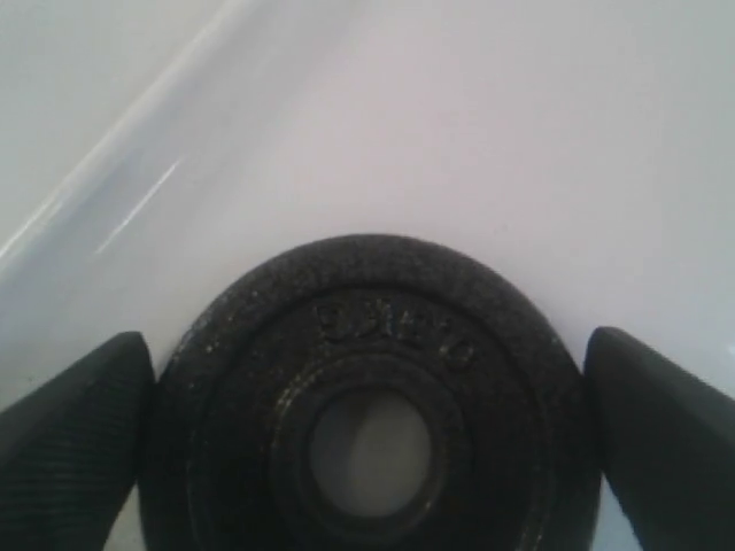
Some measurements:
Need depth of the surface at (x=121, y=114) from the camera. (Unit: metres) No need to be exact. About 0.15 m
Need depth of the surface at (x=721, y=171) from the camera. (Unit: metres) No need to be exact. About 0.16 m
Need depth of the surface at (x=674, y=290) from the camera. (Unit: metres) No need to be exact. About 0.15 m
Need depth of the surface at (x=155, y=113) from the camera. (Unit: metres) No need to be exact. About 0.15 m
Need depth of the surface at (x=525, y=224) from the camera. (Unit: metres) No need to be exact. About 0.15 m
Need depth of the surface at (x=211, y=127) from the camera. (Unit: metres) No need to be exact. About 0.15 m
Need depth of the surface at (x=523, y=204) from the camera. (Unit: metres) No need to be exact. About 0.15 m
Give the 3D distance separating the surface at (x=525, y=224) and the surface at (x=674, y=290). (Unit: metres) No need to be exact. About 0.04 m
